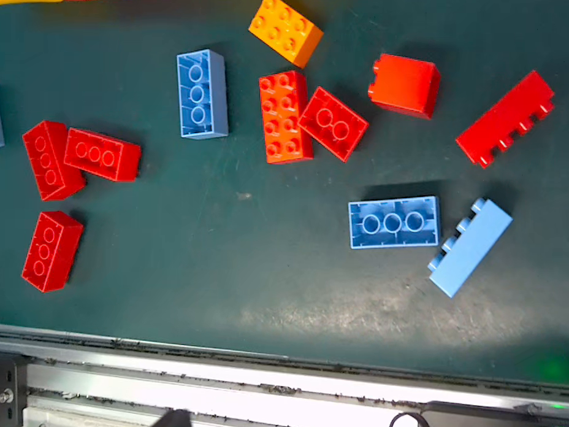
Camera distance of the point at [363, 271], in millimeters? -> 315 mm
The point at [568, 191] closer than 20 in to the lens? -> Yes
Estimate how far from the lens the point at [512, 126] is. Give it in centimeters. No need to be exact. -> 23 cm
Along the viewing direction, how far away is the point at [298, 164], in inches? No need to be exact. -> 13 in
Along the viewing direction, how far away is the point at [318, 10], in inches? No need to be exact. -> 13 in
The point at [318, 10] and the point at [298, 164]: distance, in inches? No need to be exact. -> 5 in
